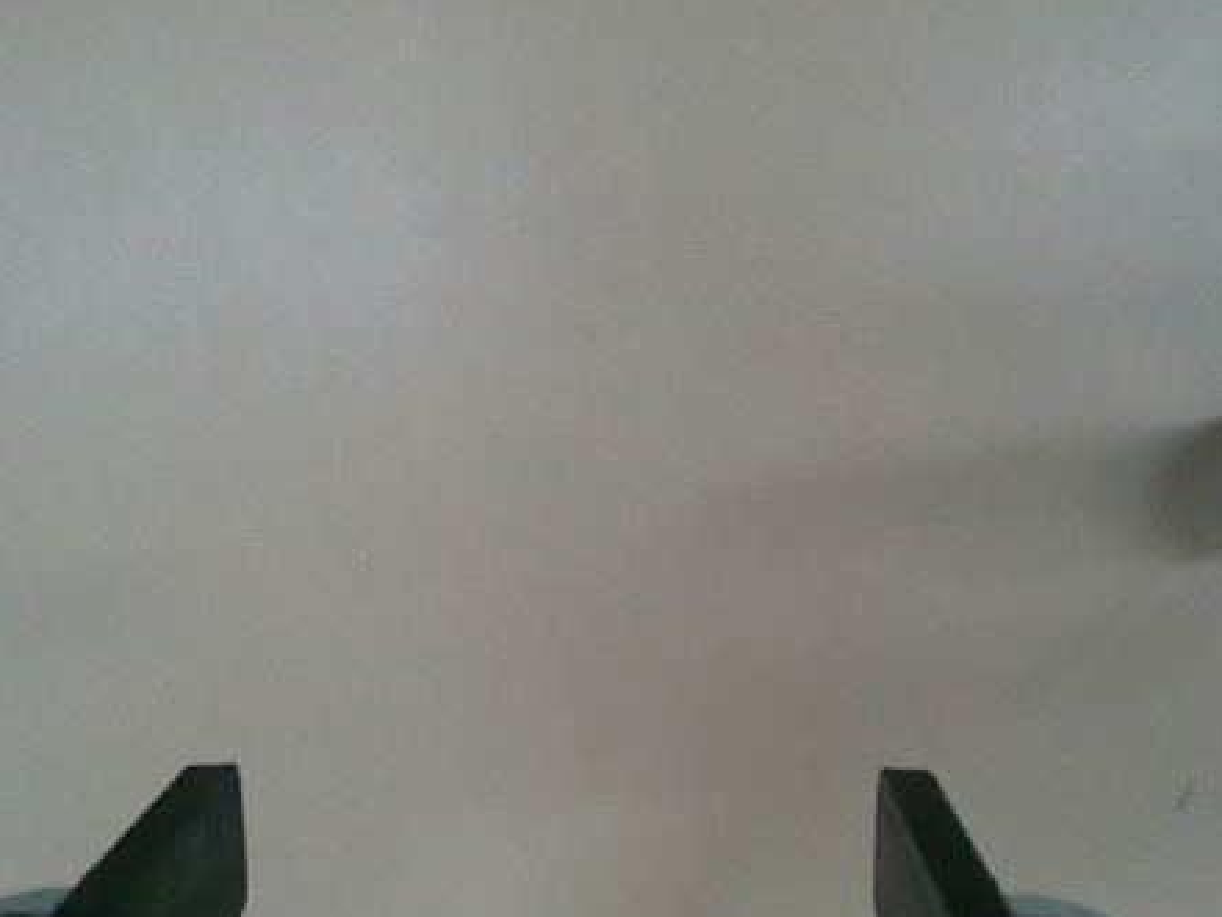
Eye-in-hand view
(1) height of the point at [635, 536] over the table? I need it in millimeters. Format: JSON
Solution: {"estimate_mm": 0}
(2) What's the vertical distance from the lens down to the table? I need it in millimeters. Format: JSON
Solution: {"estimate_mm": 585}
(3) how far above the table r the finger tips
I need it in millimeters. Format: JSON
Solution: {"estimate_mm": 431}
